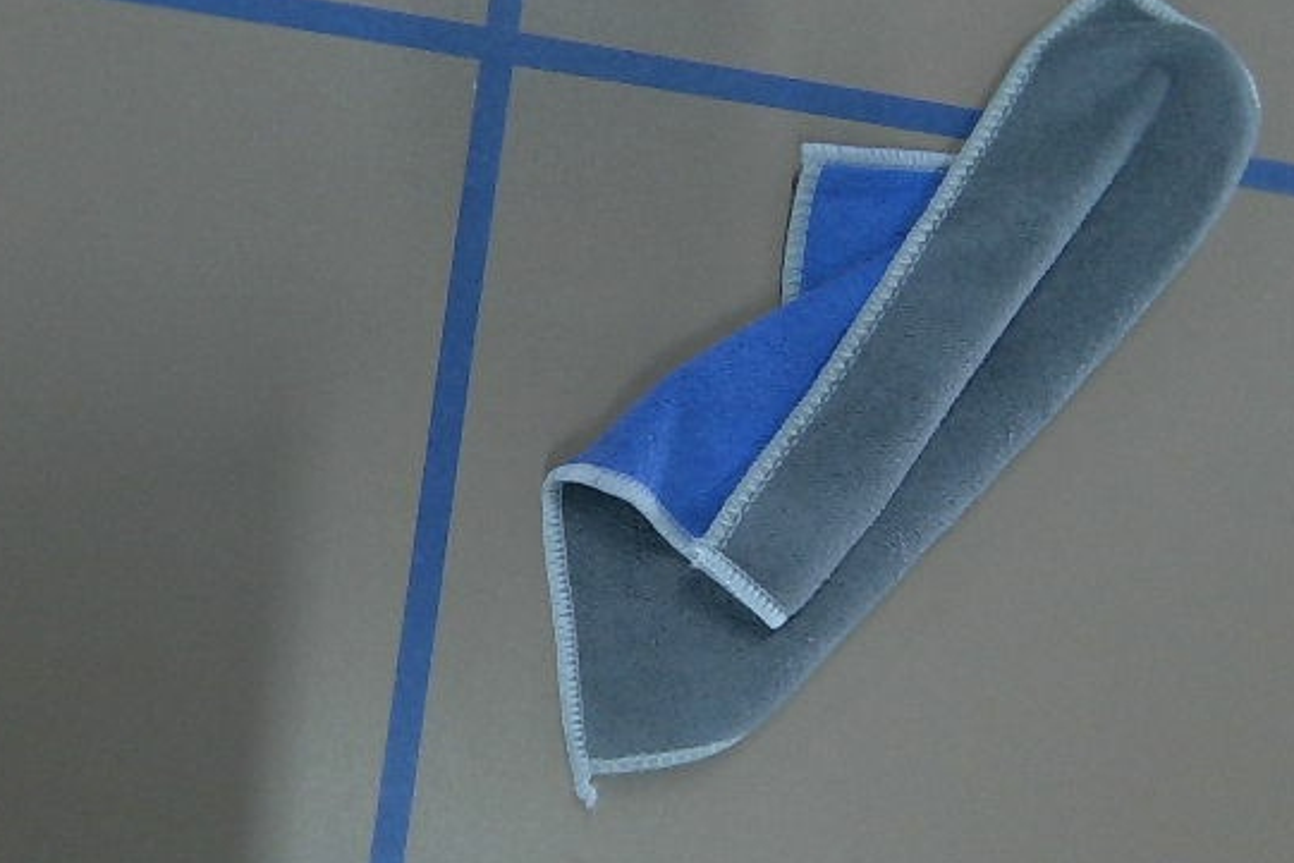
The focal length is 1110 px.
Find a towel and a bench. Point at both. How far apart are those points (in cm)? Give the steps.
Towel: at (938, 407), depth ≈ 32.7 cm
Bench: at (104, 598), depth ≈ 32.6 cm
Gap in the image plane ≈ 25.3 cm
Depth gap = 32.7 − 32.6 = 0.1 cm
Distance = √(gap in the image plane² + depth gap²) = √(25.3² + 0.1²) = 25.3 cm
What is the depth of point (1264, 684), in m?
0.36
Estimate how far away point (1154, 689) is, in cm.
36.0
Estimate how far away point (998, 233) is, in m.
0.33
